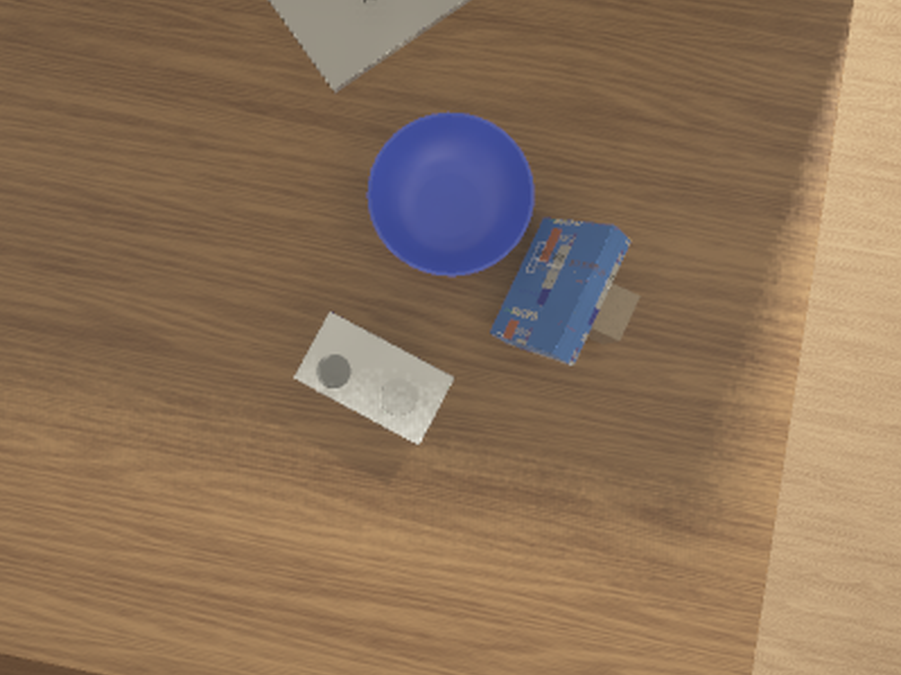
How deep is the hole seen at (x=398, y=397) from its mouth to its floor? Around 7 mm.
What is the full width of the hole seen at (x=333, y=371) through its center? Around 31 mm.
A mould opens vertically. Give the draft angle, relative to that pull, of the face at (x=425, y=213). Around 89°.
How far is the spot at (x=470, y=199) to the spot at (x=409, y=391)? Around 195 mm.
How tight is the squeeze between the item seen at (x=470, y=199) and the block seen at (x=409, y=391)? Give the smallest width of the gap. Around 69 mm.
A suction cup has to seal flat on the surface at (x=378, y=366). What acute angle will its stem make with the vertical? Around 1°.
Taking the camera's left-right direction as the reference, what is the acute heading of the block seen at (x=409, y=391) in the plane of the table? Around 28°.
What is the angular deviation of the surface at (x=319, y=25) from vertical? Around 90°.
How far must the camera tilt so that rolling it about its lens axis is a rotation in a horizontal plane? Around 4°.
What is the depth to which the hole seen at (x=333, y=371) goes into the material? Around 23 mm.
